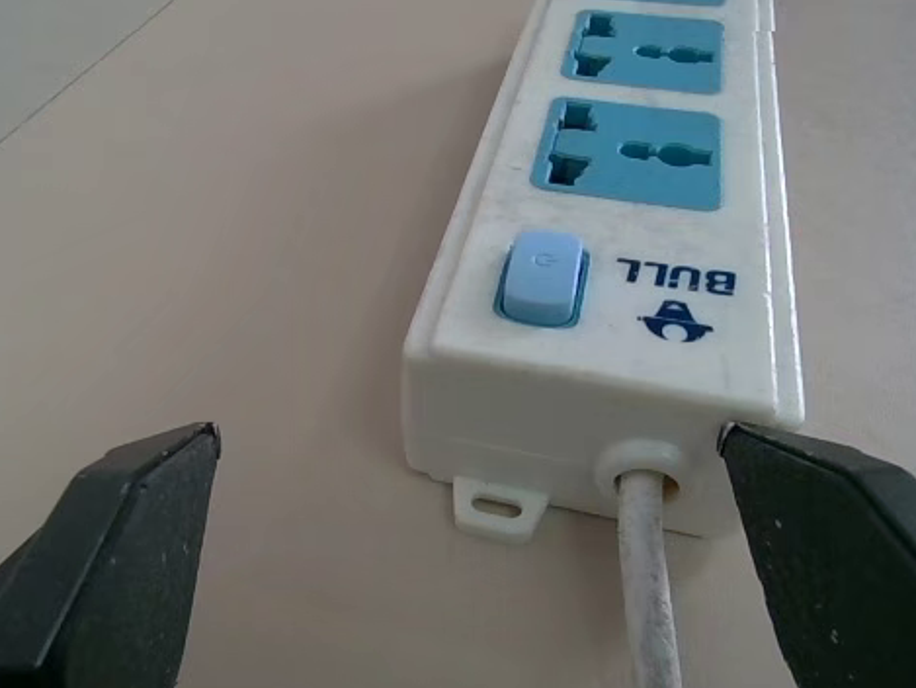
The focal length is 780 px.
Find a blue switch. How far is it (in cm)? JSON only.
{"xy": [545, 270], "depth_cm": 11.8}
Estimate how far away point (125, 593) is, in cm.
7.0
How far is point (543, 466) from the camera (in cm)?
12.7
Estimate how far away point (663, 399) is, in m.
0.108
